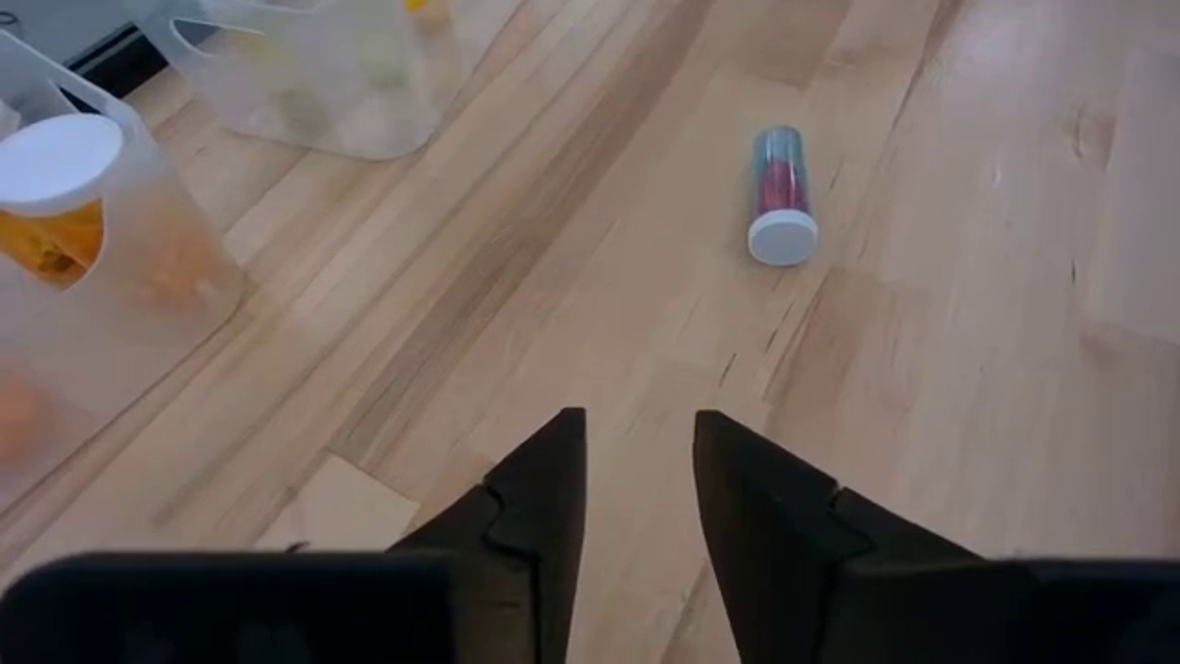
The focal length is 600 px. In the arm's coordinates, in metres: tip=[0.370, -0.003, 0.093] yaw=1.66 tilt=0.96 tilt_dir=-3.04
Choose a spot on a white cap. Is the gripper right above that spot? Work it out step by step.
White cap: pixel (59, 155)
Spot straight below the gripper: (632, 576)
Offset right in the image ≈ -0.193 m
Offset up in the image ≈ 0.118 m
Image right, in the arm's axes = (cos(yaw), sin(yaw)) = (cos(1.66), sin(1.66)) = (-0.089, 0.996)
Image up, in the arm's axes = (-sin(yaw), cos(yaw)) = (-0.996, -0.089)
Move = offset right * image right + offset up * image up = -0.193 * (-0.089, 0.996) + 0.118 * (-0.996, -0.089) = (-0.100, -0.203) m
New position = tip + move = (0.370, -0.003) + (-0.100, -0.203) = (0.270, -0.206) m
Length of the move = sqrt((-0.100)^2 + (-0.203)^2) = 0.226 m
Lined up (within 0.02 m)? 0.226 >= 0.02, so no
